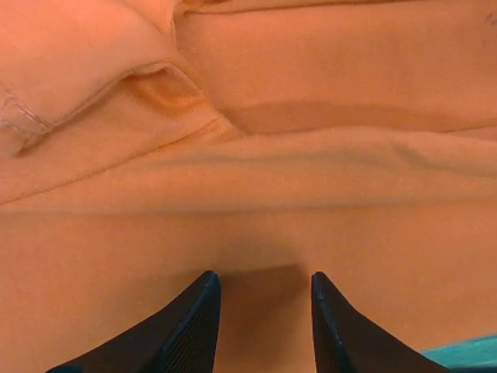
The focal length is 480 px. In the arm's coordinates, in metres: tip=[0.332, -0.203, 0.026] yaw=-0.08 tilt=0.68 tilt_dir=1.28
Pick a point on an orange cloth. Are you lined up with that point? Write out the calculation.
Orange cloth: pixel (419, 113)
Where the gripper would land, going straight down: (259, 277)
Offset right in the image ≈ 0.050 m
Offset up in the image ≈ 0.051 m
Image right, in the arm's axes = (cos(yaw), sin(yaw)) = (cos(-0.08), sin(-0.08)) = (0.997, -0.080)
Image up, in the arm's axes = (-sin(yaw), cos(yaw)) = (0.080, 0.997)
Move = offset right × image right + offset up × image up = 0.050 × (0.997, -0.080) + 0.051 × (0.080, 0.997) = (0.054, 0.047) m
Target = tip + move = (0.332, -0.203) + (0.054, 0.047) = (0.386, -0.156) m
Distance to move = √(0.054² + 0.047²) = 0.072 m
Lined up (within 0.02 m)? 0.072 ≥ 0.02, so no
